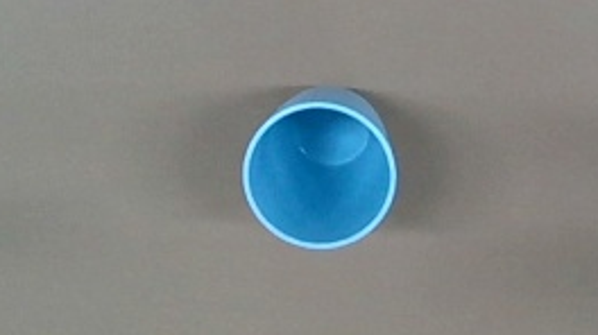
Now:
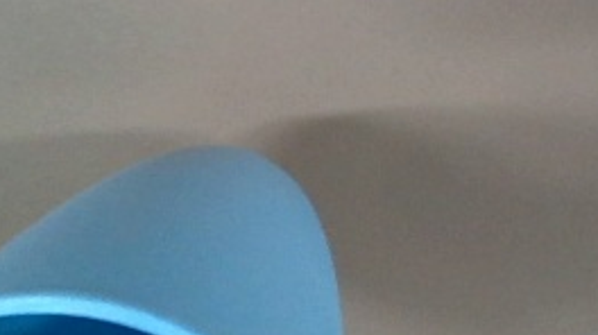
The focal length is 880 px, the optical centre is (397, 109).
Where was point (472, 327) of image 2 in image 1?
[406, 182]
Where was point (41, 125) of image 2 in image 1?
[210, 48]
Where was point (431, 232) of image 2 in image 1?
[392, 128]
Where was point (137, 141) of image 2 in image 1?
[256, 62]
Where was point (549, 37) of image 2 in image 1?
[460, 38]
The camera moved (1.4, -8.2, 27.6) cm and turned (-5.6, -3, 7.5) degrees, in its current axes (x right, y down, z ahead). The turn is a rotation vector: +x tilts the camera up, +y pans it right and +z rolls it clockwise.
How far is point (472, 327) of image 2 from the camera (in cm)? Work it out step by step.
Same point in image 1: (406, 182)
Lens distortion: small
With the camera's turn undone = (406, 182) rotated by (5.6, 3, -7.5) degrees = (456, 91)
Parallax in y = 91 - 327 = -236 px
Pixels from centre = 91 - 109 = -18 px
Depth = (focal length · move down - pixels from centre · move ahead) / parallax = (880 · (-8.2) - (-18) · 27.6) / (-236) = (-7216 - (-496.8)) / (-236) = -6719.2 / (-236) = 28.5 cm
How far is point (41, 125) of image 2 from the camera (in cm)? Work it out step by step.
Same point in image 1: (210, 48)
Lens distortion: small
With the camera's turn undone = (210, 48) rotated by (5.6, 3, -7.5) degrees = (244, -16)
Parallax in x = 244 - 41 = 203 px
Pixels from centre = 244 - 397 = -153 px
Depth = (focal length · move right - pixels from centre · move ahead) / parallax = (880 · 1.4 - (-153) · 27.6) / 203 = (1232 - (-4222.8)) / 203 = 5454.8 / 203 = 26.9 cm
